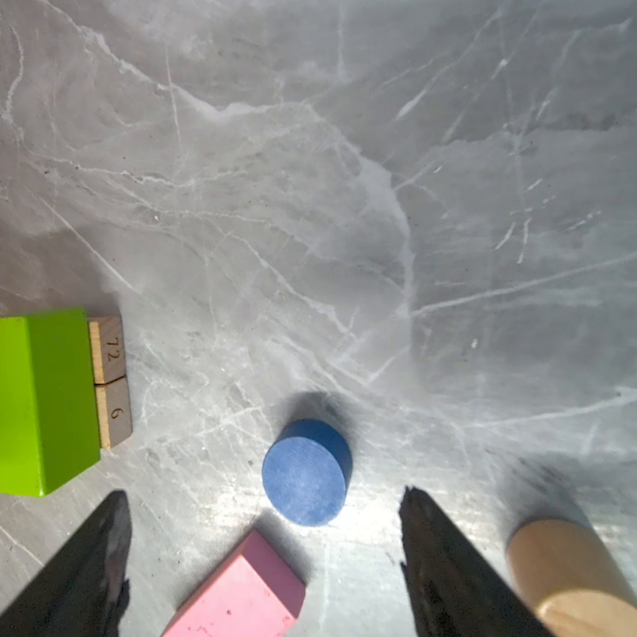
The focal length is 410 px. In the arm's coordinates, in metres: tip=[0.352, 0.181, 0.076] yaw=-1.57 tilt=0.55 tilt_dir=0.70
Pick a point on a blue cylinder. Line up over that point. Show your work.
Blue cylinder: pixel (306, 467)
Going straight down, the gripper lands at: (318, 422)
Gap right in the image ≈ -0.003 m
Gap up in the image ≈ -0.012 m
Image right, in the arm's axes = (cos(yaw), sin(yaw)) = (cos(-1.57), sin(-1.57)) = (0.001, -1.000)
Image up, in the arm's axes = (-sin(yaw), cos(yaw)) = (1.000, 0.001)
Move = gap right · image right + gap up · image up = -0.003 · (0.001, -1.000) + (-0.012) · (1.000, 0.001) = (-0.012, 0.003) m
New position = tip + move = (0.352, 0.181) + (-0.012, 0.003) = (0.340, 0.184) m
Distance to move = √((-0.012)² + 0.003²) = 0.012 m
Lined up to begin with (within 0.02 m)? 0.012 < 0.02, so yes
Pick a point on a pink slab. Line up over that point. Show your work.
Pink slab: pixel (245, 606)
Going straight down, the gripper lands at: (318, 422)
Gap right in the image ≈ -0.026 m
Gap up in the image ≈ -0.066 m
Image right, in the arm's axes = (cos(yaw), sin(yaw)) = (cos(-1.57), sin(-1.57)) = (0.001, -1.000)
Image up, in the arm's axes = (-sin(yaw), cos(yaw)) = (1.000, 0.001)
Move = gap right · image right + gap up · image up = -0.026 · (0.001, -1.000) + (-0.066) · (1.000, 0.001) = (-0.066, 0.026) m
New position = tip + move = (0.352, 0.181) + (-0.066, 0.026) = (0.286, 0.207) m
Distance to move = √((-0.066)² + 0.026²) = 0.071 m
Lined up to begin with (within 0.02 m)? 0.071 ≥ 0.02, so no
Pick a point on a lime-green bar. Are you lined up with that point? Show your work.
Lime-green bar: pixel (31, 352)
Going straight down, the gripper lands at: (318, 422)
Gap right in the image ≈ -0.094 m
Gap up in the image ≈ 0.024 m
Image right, in the arm's axes = (cos(yaw), sin(yaw)) = (cos(-1.57), sin(-1.57)) = (0.001, -1.000)
Image up, in the arm's axes = (-sin(yaw), cos(yaw)) = (1.000, 0.001)
Move = gap right · image right + gap up · image up = -0.094 · (0.001, -1.000) + 0.024 · (1.000, 0.001) = (0.024, 0.094) m
New position = tip + move = (0.352, 0.181) + (0.024, 0.094) = (0.376, 0.275) m
Distance to move = √(0.024² + 0.094²) = 0.097 m
Lined up (within 0.02 m)? 0.097 ≥ 0.02, so no
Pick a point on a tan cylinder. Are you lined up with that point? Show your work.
Tan cylinder: pixel (572, 586)
Going straight down, the gripper lands at: (318, 422)
Gap right in the image ≈ 0.070 m
Gap up in the image ≈ -0.023 m
Image right, in the arm's axes = (cos(yaw), sin(yaw)) = (cos(-1.57), sin(-1.57)) = (0.001, -1.000)
Image up, in the arm's axes = (-sin(yaw), cos(yaw)) = (1.000, 0.001)
Move = gap right · image right + gap up · image up = 0.070 · (0.001, -1.000) + (-0.023) · (1.000, 0.001) = (-0.023, -0.070) m
New position = tip + move = (0.352, 0.181) + (-0.023, -0.070) = (0.329, 0.111) m
Distance to move = √((-0.023)² + (-0.070)²) = 0.074 m
Lined up (within 0.02 m)? 0.074 ≥ 0.02, so no
